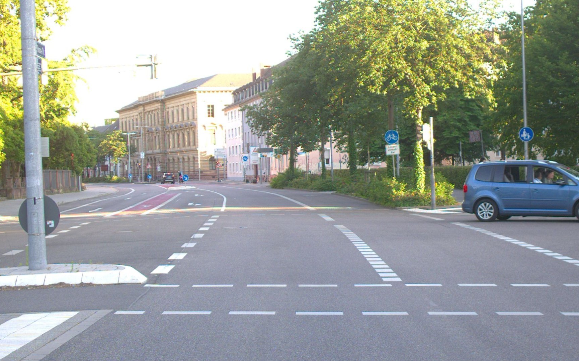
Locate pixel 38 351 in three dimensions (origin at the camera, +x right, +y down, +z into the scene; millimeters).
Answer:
(-2081, 1412, 9530)

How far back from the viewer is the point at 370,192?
189 ft

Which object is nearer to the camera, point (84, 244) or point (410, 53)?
point (84, 244)

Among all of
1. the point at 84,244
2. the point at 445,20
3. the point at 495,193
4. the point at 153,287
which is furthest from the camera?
the point at 445,20

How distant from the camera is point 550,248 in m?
21.5

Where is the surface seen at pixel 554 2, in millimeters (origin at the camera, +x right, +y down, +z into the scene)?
(12620, -8469, 54617)

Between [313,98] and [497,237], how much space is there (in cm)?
4250

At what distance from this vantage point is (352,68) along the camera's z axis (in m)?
45.0

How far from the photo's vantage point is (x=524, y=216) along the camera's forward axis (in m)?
30.2

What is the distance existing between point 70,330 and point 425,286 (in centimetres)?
571

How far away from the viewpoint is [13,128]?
2739 inches

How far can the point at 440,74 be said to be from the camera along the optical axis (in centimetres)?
4275

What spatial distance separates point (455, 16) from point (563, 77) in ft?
21.7

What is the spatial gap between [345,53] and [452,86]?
527 cm

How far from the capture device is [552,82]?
49.5 metres

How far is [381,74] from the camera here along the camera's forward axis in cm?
4090

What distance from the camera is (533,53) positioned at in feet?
155

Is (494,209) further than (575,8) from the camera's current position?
No

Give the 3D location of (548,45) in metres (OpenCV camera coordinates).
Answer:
(10.85, -5.63, 48.05)

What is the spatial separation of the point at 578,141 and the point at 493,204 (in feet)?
61.4

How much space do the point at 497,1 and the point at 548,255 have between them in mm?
22740

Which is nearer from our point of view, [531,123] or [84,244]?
[84,244]

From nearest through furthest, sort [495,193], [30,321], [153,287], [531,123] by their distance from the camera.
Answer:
[30,321]
[153,287]
[495,193]
[531,123]
